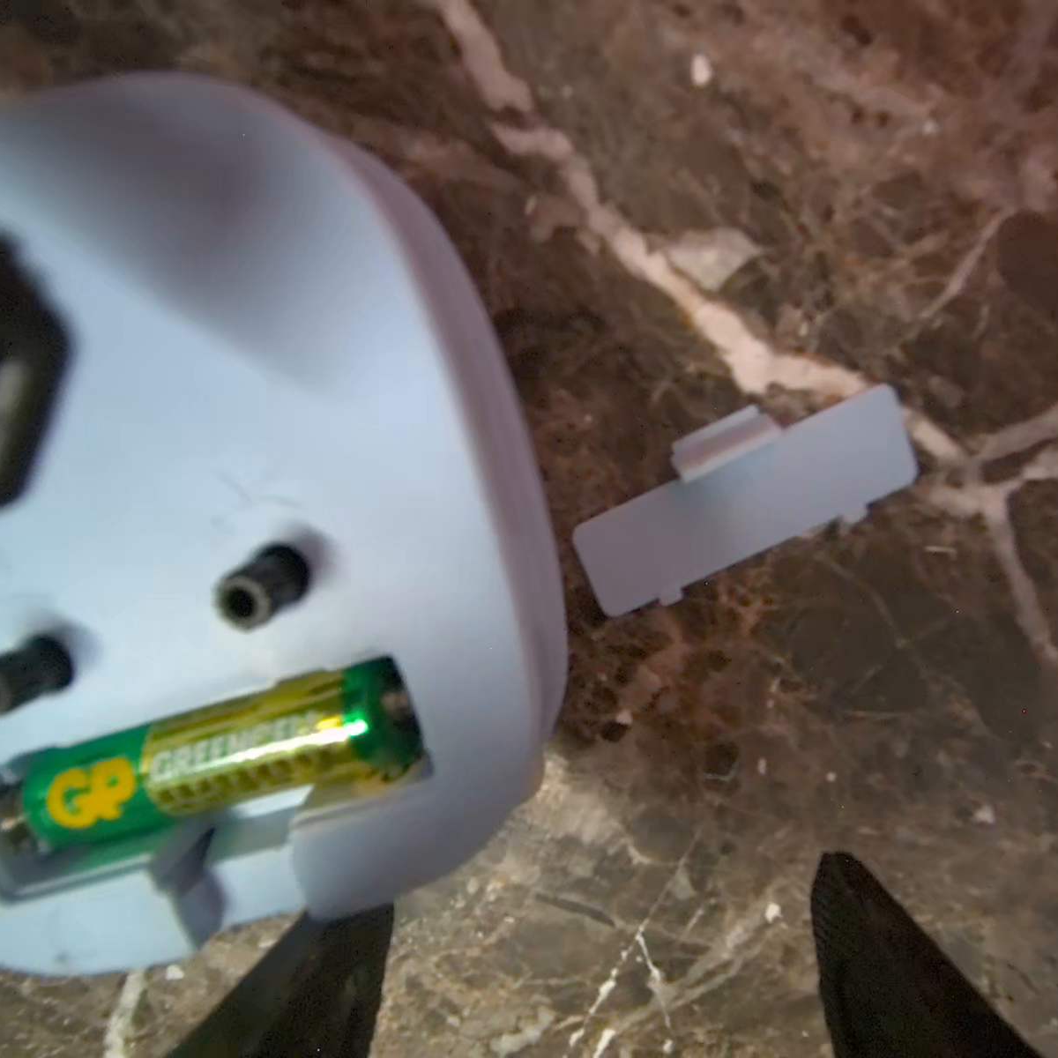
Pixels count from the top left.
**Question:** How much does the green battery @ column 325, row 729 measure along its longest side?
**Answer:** ~1.9 inches

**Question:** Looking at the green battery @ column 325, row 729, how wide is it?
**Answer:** ~0.5 inches

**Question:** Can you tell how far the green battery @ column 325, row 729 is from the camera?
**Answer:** ~2.7 inches

